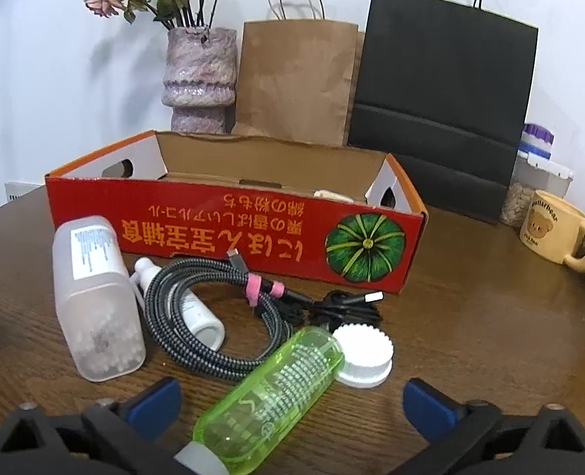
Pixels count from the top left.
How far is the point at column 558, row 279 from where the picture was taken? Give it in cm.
36.3 centimetres

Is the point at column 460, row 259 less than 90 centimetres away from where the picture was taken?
yes

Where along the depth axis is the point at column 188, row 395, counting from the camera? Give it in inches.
6.8 inches

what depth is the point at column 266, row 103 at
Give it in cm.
60.4 centimetres

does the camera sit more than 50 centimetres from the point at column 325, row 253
no

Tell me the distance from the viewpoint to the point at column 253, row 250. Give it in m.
0.282 metres

